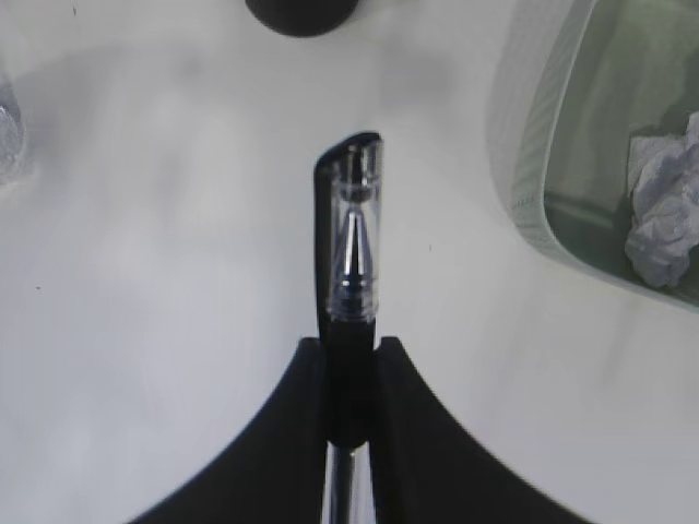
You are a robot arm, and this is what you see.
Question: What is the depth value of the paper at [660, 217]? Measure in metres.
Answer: 0.30 m

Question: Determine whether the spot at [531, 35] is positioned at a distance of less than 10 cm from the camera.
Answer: no

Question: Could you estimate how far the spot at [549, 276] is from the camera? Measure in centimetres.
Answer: 33 cm

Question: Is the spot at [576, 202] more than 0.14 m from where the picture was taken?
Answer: yes

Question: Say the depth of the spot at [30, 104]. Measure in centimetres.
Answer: 34 cm

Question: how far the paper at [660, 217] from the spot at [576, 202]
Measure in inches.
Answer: 2 in

